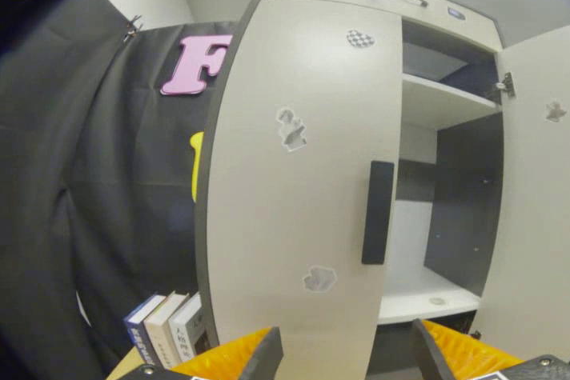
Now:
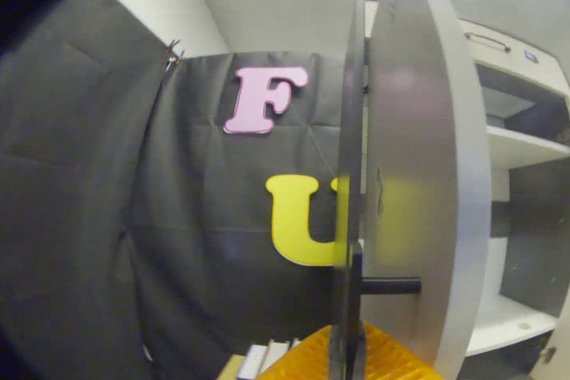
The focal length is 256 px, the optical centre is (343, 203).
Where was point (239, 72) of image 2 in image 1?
[184, 40]
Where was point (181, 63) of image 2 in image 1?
[137, 35]
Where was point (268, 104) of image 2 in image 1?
[204, 68]
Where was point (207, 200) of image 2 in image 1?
[138, 156]
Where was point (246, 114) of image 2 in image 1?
[182, 77]
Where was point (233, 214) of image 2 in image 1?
[158, 169]
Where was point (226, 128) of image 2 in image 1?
[163, 90]
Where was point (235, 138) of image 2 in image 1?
[169, 99]
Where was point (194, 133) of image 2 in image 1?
[135, 96]
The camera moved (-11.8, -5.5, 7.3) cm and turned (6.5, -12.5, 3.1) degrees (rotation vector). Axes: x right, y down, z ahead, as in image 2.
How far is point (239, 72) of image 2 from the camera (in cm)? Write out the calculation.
In image 1: (184, 40)
Lens distortion: too large to triangulate
Depth ≈ 83.2 cm
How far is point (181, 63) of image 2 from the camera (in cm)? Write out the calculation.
In image 1: (137, 35)
Lens distortion: too large to triangulate
Depth ≈ 79.3 cm
